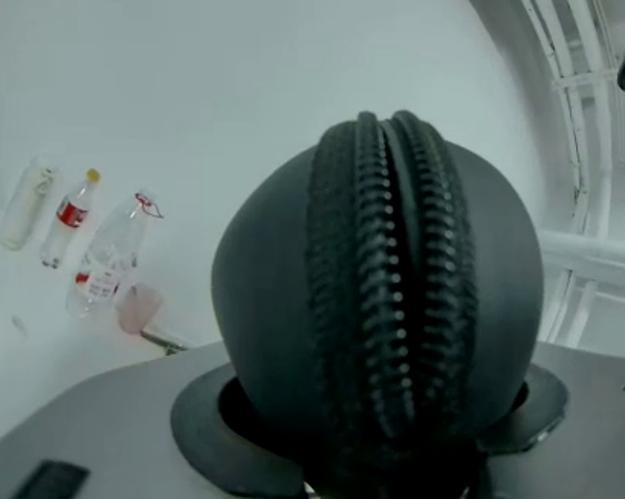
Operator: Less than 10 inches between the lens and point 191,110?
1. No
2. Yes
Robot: 1
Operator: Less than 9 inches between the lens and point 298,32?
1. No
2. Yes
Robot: 1
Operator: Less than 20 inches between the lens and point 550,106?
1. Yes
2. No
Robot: 2
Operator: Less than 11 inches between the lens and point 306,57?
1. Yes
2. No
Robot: 2
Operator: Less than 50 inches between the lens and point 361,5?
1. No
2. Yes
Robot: 2
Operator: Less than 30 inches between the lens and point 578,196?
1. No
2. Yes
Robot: 1
